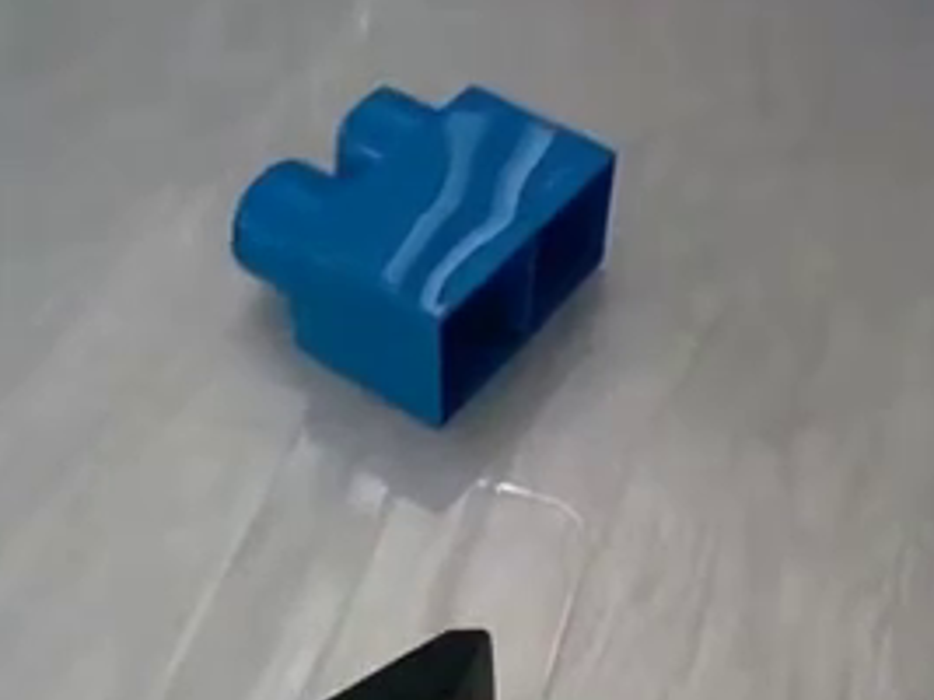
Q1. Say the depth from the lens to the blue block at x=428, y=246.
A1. I'd estimate 212mm.

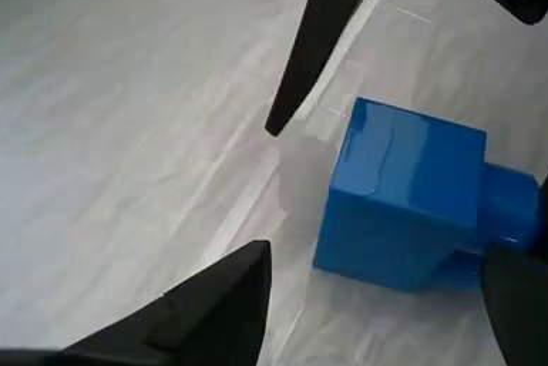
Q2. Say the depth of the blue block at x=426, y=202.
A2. I'd estimate 112mm.

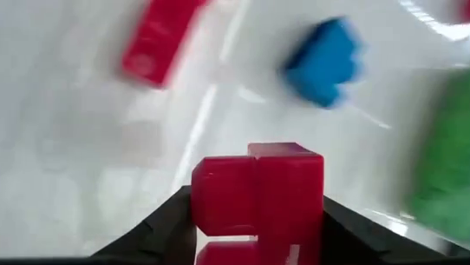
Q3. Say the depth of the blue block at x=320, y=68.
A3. I'd estimate 242mm.

